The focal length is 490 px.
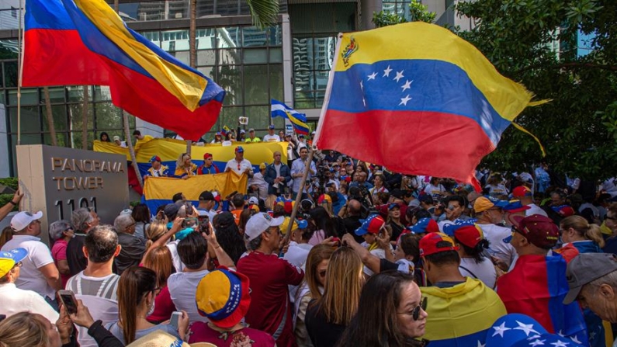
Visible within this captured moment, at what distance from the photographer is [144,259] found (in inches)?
177

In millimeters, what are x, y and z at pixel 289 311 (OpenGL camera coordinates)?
(-165, -1224, -4309)

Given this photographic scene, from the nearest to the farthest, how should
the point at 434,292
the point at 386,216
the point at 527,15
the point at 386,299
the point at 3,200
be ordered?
the point at 386,299 < the point at 434,292 < the point at 527,15 < the point at 386,216 < the point at 3,200

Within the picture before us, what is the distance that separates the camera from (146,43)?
21.9 feet

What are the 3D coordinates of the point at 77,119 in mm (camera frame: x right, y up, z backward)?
(-11359, 2630, -23875)

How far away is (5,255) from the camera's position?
145 inches

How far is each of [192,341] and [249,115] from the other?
2157 centimetres

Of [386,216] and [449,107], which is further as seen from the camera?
[386,216]

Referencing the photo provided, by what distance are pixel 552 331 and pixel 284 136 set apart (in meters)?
14.3

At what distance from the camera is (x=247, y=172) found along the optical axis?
460 inches

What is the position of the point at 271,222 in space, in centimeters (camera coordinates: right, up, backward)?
(-34, -45, -445)

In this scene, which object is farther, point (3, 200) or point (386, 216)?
point (3, 200)

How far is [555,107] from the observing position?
762 centimetres

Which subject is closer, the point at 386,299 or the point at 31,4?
the point at 386,299

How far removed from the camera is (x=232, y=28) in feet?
75.7

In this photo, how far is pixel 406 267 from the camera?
4.27 metres

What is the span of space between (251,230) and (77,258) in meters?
1.97

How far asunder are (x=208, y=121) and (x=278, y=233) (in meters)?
2.86

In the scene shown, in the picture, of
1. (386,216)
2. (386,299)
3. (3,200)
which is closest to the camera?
(386,299)

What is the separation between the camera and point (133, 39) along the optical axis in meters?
6.56

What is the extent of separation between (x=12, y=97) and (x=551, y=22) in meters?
24.9

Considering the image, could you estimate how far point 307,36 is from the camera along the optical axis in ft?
108

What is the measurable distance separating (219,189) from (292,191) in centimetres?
213
